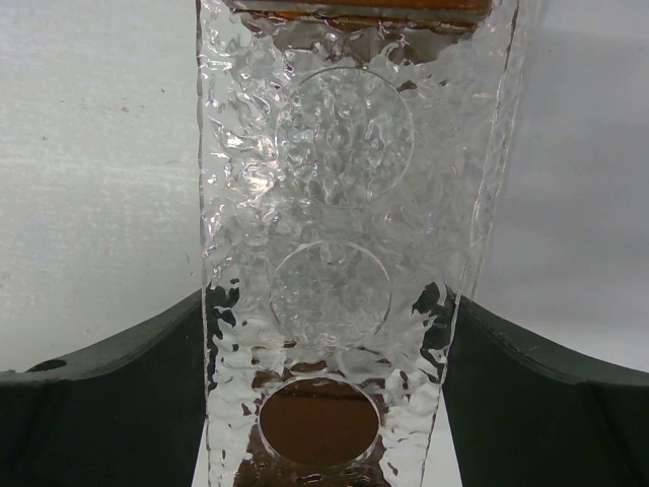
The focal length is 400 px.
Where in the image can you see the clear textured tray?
[345, 132]

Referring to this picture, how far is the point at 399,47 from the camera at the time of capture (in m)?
0.090

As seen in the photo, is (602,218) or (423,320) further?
(602,218)

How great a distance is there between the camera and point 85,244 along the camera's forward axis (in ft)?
0.625

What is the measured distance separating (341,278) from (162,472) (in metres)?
0.062

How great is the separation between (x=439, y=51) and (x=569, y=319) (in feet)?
0.528

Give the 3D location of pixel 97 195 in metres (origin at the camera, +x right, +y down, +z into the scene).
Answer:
(-0.108, -0.024, 0.183)

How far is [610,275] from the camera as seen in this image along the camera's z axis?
187 millimetres

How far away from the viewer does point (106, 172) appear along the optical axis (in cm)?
17.9

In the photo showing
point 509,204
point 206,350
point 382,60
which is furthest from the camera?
point 509,204

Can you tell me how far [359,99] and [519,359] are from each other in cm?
6.6

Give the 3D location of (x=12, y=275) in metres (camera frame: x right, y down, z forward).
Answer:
(-0.159, 0.015, 0.197)

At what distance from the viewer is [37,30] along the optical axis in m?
0.162

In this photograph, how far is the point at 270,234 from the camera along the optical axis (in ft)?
0.331

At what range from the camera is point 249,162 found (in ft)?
0.316

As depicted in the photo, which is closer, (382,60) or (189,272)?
(382,60)

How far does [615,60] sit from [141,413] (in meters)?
0.205

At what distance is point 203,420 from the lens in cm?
11.8
